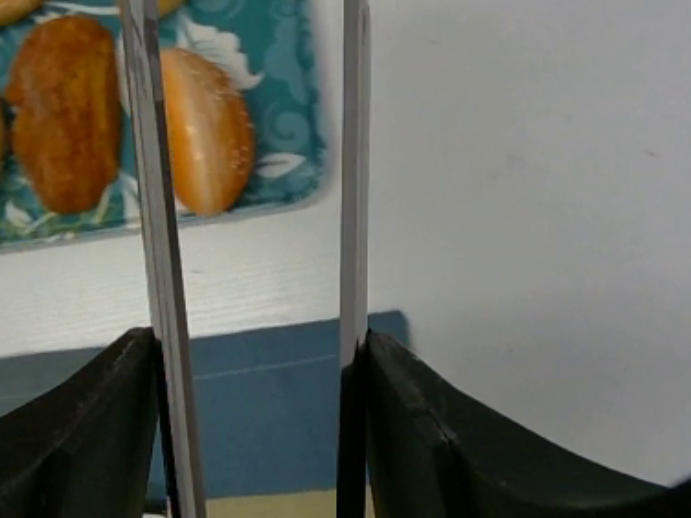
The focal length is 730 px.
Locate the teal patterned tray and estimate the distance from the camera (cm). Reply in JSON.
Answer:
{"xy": [282, 45], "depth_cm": 37.8}

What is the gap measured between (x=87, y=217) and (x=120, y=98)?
2.59 inches

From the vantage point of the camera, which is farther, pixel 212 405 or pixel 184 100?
pixel 212 405

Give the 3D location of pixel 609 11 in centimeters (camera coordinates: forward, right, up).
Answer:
(38.3, 13.3, 12.6)

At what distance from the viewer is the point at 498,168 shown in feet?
1.231

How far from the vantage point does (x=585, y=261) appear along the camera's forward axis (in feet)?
1.217

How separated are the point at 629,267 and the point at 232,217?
0.648ft

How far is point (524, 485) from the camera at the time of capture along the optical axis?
7.2 cm

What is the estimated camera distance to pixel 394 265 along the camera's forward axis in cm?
37.0

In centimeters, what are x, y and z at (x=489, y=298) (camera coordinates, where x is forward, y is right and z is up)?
(36.9, 7.0, -1.9)

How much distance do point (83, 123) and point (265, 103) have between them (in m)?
0.094

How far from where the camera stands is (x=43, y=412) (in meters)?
0.094

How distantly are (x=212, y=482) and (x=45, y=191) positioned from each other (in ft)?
0.557

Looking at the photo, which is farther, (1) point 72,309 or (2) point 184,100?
(1) point 72,309

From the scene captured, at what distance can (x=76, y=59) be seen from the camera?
0.348 meters

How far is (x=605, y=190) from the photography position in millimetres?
374

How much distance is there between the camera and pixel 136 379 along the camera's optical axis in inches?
4.83

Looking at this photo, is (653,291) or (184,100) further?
(653,291)
